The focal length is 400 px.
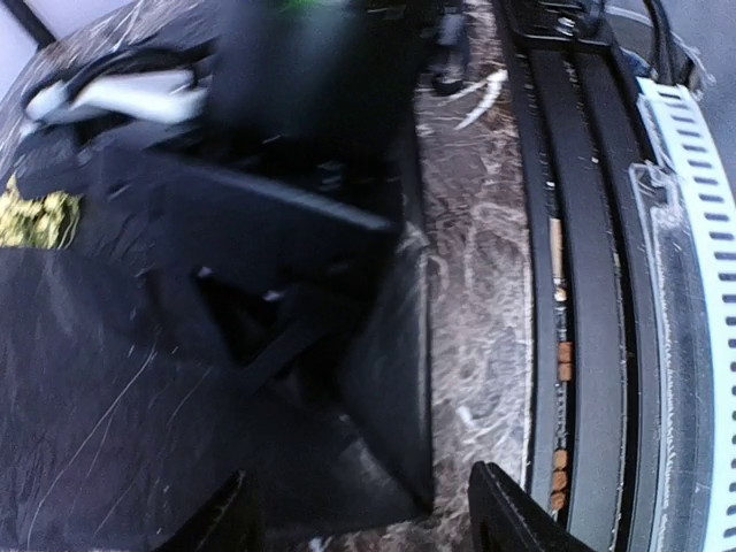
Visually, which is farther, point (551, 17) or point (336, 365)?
point (551, 17)

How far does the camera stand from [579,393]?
13.6 centimetres

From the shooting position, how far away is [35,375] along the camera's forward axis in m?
0.187

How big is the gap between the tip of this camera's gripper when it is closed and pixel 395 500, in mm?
56

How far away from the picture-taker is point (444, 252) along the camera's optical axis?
0.169 meters

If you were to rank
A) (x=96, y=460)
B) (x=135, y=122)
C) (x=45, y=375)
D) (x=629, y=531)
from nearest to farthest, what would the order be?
(x=135, y=122) → (x=629, y=531) → (x=96, y=460) → (x=45, y=375)

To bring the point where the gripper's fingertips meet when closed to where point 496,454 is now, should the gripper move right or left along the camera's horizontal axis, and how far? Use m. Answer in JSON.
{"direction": "right", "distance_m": 0.051}

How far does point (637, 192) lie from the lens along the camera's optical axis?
156 mm

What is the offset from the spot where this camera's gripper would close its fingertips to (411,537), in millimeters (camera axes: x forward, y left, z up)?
(38, -18, -47)

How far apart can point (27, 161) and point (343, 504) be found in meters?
0.171

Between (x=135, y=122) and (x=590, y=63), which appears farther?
(x=590, y=63)

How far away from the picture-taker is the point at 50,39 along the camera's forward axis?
1.535 ft

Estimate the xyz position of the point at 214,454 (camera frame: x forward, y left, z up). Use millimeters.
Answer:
(153, 63, -78)

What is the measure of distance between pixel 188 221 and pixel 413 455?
12.0 cm

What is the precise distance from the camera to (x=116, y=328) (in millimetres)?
188

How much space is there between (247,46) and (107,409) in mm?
188

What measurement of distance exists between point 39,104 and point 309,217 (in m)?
0.100

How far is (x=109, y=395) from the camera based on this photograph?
6.82 inches

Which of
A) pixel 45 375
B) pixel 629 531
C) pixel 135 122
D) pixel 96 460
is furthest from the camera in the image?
pixel 45 375

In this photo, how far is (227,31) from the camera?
0.074 m

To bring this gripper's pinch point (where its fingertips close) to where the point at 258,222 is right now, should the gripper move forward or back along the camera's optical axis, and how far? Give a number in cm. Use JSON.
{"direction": "back", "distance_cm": 2.5}

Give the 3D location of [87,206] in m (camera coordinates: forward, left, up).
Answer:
(0.233, 0.192, 0.051)

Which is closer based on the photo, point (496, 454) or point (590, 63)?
point (496, 454)

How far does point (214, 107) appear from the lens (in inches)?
3.21

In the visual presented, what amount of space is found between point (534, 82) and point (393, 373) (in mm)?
181

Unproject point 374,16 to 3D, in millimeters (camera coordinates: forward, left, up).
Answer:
(68, -3, 53)

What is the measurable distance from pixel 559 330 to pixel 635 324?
0.036 metres
